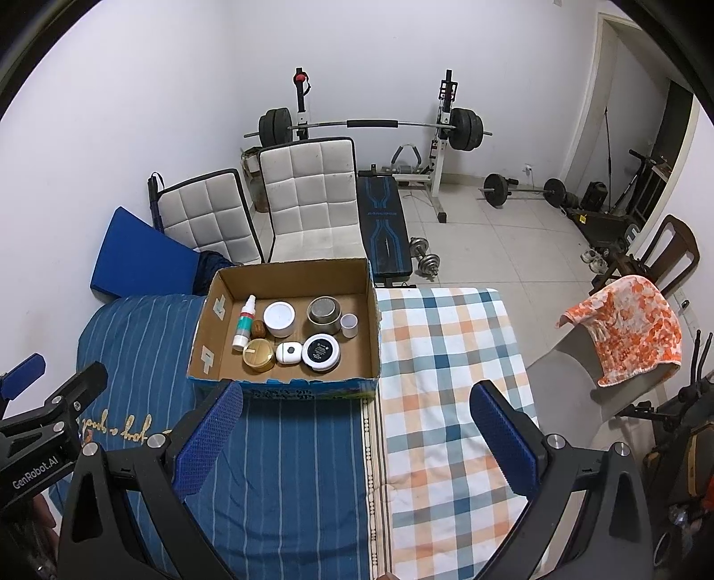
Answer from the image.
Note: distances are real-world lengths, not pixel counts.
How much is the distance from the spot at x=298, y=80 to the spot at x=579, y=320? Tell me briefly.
Approximately 1.90 m.

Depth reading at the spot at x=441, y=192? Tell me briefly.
2.13 m, roughly.

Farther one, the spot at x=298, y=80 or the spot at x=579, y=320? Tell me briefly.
That would be the spot at x=298, y=80.

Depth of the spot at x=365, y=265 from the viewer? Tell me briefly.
Roughly 0.55 m from the viewpoint.

